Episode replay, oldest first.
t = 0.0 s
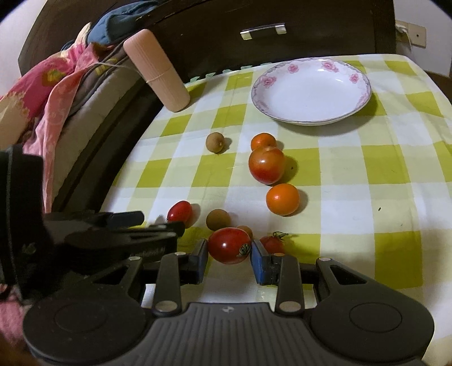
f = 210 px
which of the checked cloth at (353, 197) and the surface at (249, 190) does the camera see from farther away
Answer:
The surface at (249, 190) is deeper.
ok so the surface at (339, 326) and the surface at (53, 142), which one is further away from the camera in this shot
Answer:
Farther: the surface at (53, 142)
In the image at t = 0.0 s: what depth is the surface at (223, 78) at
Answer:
Roughly 414 millimeters.
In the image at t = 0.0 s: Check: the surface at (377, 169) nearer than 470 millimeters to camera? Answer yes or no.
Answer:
Yes
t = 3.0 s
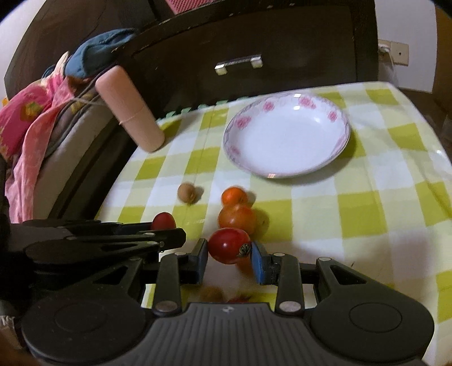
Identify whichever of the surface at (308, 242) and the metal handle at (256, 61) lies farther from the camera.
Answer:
The metal handle at (256, 61) is farther.
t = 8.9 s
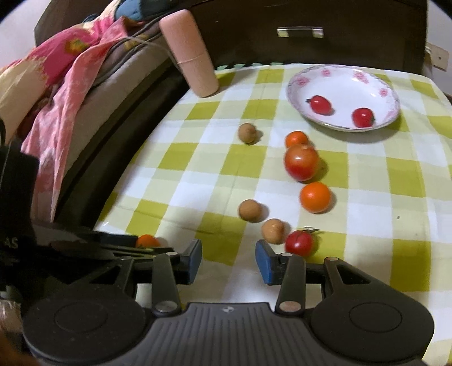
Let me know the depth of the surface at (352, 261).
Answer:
The depth is 177 millimeters.
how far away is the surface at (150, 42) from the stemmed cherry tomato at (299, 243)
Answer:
About 458 millimeters.
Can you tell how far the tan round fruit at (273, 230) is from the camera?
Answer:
About 202 millimeters.
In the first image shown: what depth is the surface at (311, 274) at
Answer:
86 millimeters or so.
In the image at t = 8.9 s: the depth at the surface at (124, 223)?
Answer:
About 284 millimeters from the camera.
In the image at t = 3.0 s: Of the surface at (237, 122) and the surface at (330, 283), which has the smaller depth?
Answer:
Looks like the surface at (330, 283).
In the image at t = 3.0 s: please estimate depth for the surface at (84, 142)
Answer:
Roughly 344 millimeters from the viewpoint.
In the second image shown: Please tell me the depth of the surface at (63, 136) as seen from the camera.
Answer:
302 millimeters or so.
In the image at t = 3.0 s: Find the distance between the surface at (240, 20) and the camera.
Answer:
273 millimeters from the camera.
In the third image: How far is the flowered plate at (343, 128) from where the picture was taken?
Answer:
It's about 223 millimeters away.
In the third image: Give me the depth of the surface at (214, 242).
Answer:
Somewhere near 234 millimeters.
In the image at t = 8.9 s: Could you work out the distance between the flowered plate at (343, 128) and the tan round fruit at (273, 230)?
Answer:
About 154 millimeters.
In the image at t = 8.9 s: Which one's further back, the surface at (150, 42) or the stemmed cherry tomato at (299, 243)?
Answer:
The surface at (150, 42) is further away.
